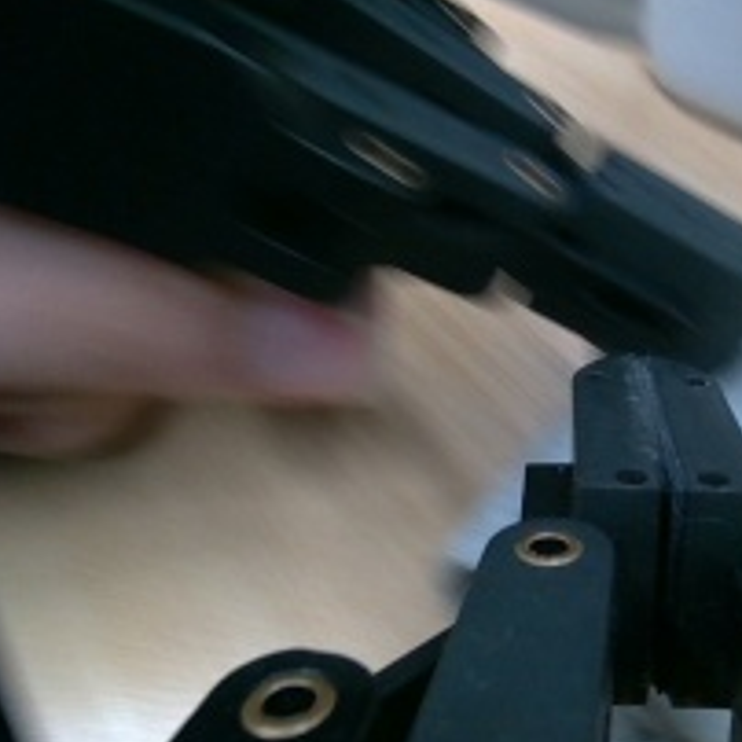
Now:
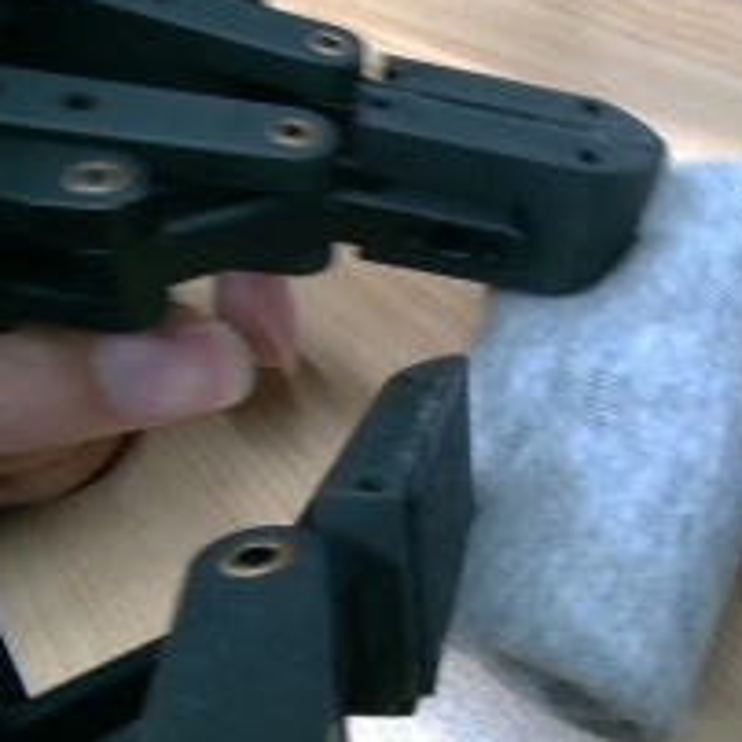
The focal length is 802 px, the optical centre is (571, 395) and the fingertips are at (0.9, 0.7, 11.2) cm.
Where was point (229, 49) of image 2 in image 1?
[462, 86]
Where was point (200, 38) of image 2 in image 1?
[442, 70]
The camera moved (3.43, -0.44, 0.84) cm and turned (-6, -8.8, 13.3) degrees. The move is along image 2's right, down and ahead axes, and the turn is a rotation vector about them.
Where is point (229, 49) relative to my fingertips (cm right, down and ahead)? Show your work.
Match in image 1: (462, 86)
Lens distortion: small
With the camera's turn undone = (462, 86) rotated by (6, 8.8, -13.3) degrees = (503, 12)
Disparity in x = 503 - 229 = 274 px
Pixels from centre = 503 - 571 = -68 px
Depth = (focal length * move right - pixels from centre * move ahead) / disparity = (802 * 3.43 - (-68) * 0.84) / 274 = (2750.86 - (-57.12)) / 274 = 2807.98 / 274 = 10.2 cm
Right of the camera = (x - centre x) * depth / focal length = (229 - 571) * 10.2 / 802 = -4.3 cm
Down from the camera = (y - centre y) * depth / focal length = (49 - 395) * 10.2 / 802 = -4.4 cm
Offset = (right, down, depth) - fingertips = (-4.3, -4.4, 10.2) - (0.9, 0.7, 11.2) = (-5.2, -5.1, -1.0) cm
Would closing now pinch that exact spot? no
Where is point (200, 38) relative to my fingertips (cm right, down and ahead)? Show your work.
Match in image 1: (442, 70)
Lens distortion: small
With the camera's turn undone = (442, 70) rotated by (6, 8.8, -13.3) degrees = (479, 2)
Disparity in x = 479 - 200 = 279 px
Pixels from centre = 479 - 571 = -92 px
Depth = (focal length * move right - pixels from centre * move ahead) / disparity = (802 * 3.43 - (-92) * 0.84) / 279 = (2750.86 - (-77.28)) / 279 = 2828.14 / 279 = 10.1 cm
Right of the camera = (x - centre x) * depth / focal length = (200 - 571) * 10.1 / 802 = -4.7 cm
Down from the camera = (y - centre y) * depth / focal length = (38 - 395) * 10.1 / 802 = -4.5 cm
Offset = (right, down, depth) - fingertips = (-4.7, -4.5, 10.1) - (0.9, 0.7, 11.2) = (-5.6, -5.2, -1.1) cm
Would closing now pinch that exact spot? no
